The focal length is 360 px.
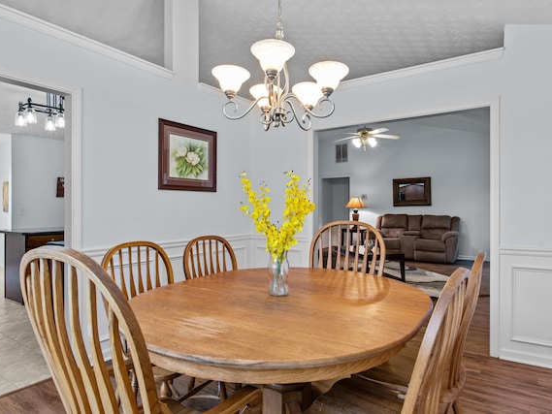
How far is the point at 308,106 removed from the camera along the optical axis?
2.20 m

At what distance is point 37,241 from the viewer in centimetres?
412

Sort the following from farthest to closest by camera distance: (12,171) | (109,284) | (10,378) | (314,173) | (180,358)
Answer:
(12,171), (314,173), (10,378), (180,358), (109,284)

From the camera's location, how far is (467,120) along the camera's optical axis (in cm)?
657

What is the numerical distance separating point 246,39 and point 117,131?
5.39 feet

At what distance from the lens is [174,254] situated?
10.5 feet

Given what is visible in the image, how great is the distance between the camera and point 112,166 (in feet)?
8.84

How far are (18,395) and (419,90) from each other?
3.76m

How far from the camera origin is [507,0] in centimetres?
232

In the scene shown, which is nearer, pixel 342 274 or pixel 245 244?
pixel 342 274

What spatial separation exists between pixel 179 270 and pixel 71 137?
1.46 meters

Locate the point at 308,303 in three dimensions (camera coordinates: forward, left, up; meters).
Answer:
(1.49, -0.13, -0.40)

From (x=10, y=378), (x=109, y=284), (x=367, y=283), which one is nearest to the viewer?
(x=109, y=284)

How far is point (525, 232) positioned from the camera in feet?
8.96

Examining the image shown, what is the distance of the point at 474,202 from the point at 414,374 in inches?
308

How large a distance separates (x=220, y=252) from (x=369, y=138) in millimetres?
4099

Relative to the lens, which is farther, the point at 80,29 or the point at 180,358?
the point at 80,29

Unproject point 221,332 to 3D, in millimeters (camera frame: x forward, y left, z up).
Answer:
(1154, 178, -408)

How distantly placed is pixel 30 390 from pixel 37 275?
6.39 ft

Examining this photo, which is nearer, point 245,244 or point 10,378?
point 10,378

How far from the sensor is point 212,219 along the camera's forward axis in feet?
12.1

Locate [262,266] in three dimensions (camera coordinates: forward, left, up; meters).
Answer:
(4.09, 0.16, -0.68)

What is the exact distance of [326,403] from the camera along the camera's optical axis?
128 centimetres
